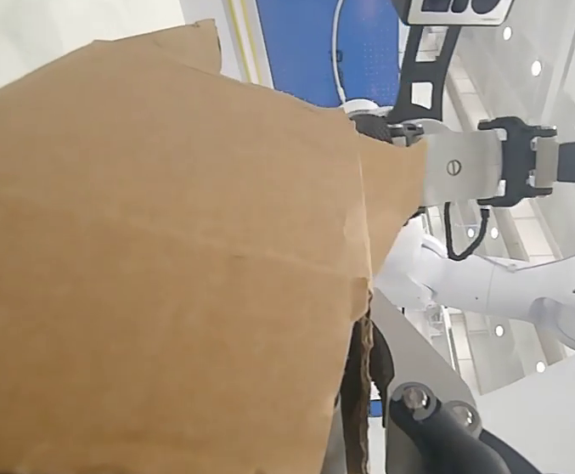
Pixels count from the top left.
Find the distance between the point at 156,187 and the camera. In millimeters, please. 74 mm, roughly.
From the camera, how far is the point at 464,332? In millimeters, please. It's about 5076 mm away.
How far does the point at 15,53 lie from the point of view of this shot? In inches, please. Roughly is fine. I'd say 12 in.
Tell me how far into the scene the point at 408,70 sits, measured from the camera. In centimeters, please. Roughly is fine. The depth is 28 cm.
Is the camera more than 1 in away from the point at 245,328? yep
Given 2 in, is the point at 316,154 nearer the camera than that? nope
